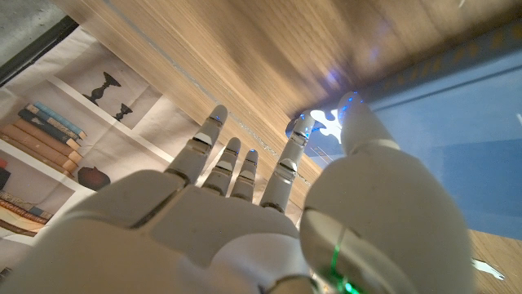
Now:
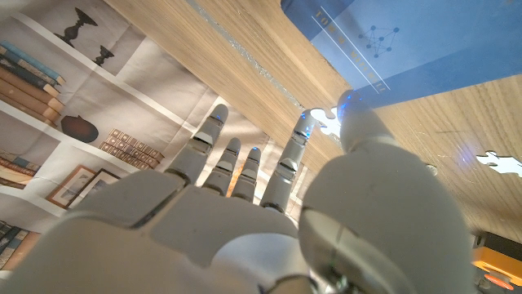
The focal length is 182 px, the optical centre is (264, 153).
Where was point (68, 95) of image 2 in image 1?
[88, 147]
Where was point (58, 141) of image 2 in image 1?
[72, 191]
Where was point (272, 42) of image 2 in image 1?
[276, 136]
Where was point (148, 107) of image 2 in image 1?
[158, 158]
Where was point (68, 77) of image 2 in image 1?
[89, 132]
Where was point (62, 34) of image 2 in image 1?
[89, 95]
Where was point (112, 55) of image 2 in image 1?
[131, 111]
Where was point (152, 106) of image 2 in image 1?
[162, 157]
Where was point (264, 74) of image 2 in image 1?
[268, 149]
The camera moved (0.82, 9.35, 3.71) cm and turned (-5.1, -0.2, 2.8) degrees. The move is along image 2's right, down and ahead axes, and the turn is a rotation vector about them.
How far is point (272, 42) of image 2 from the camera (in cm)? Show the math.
Match in image 1: (276, 136)
Lens distortion: small, but non-square pixels can throw off triangulation
Estimated depth ~ 26.2 cm
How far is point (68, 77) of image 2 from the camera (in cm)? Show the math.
Match in image 1: (89, 132)
Lens distortion: small, but non-square pixels can throw off triangulation
Estimated depth ~ 42.1 cm
